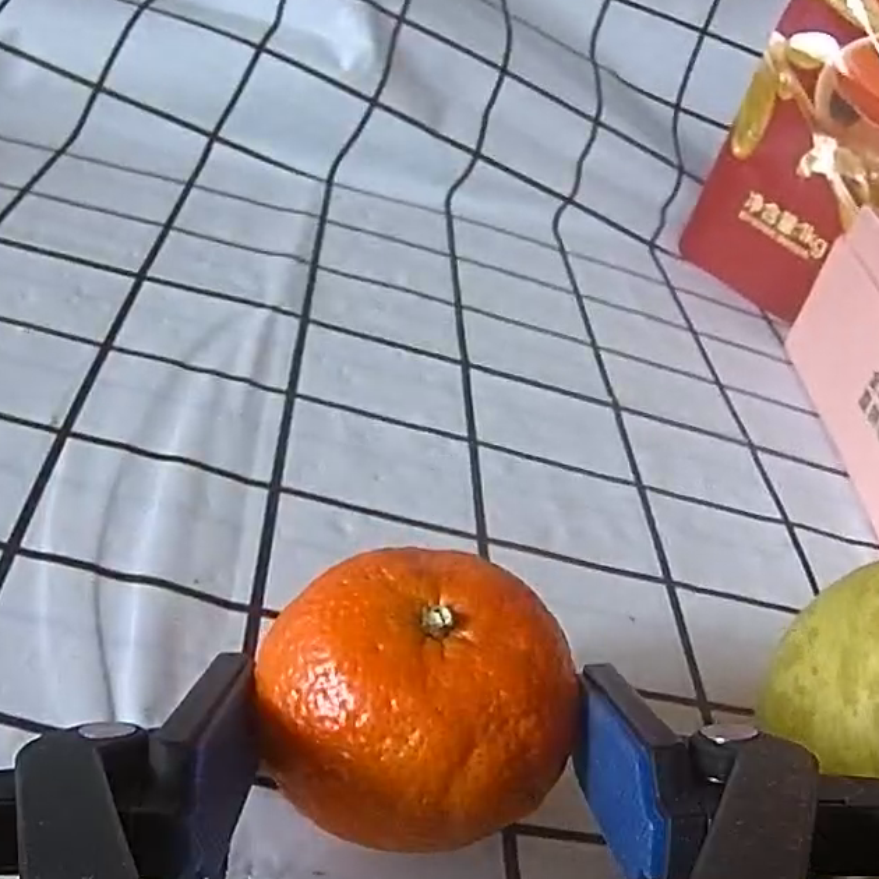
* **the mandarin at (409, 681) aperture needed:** 4.3 centimeters
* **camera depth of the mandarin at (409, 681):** 12.8 centimeters
